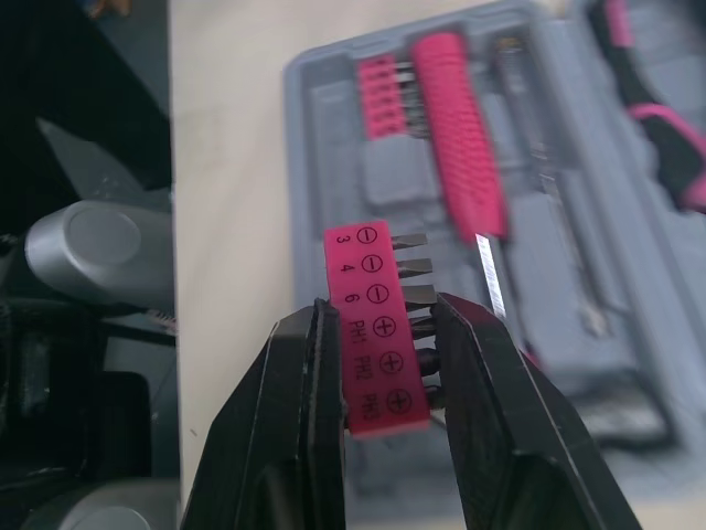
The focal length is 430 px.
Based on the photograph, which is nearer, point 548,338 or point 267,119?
point 548,338

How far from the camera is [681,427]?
120 mm

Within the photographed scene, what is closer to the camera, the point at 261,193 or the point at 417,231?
the point at 417,231

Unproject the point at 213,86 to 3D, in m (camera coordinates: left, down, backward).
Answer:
(0.076, -0.093, -0.230)

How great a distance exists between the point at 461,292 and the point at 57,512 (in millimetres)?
262

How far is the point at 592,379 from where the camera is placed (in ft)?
0.433

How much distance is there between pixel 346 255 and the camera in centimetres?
10.2

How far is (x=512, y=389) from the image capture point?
63 mm

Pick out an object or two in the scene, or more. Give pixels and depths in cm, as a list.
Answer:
- pink bit holder [374,331]: 9.3 cm

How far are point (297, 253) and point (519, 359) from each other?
0.405ft

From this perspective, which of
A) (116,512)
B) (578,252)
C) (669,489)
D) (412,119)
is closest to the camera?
(669,489)

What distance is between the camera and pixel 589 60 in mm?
163

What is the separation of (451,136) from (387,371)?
107 mm

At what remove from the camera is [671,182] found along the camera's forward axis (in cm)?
14.5

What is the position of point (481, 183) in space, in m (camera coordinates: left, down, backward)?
(-0.045, -0.028, -0.155)

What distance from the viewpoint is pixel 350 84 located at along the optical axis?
198mm

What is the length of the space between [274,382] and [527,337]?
3.95 inches

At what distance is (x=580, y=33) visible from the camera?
16.7 centimetres
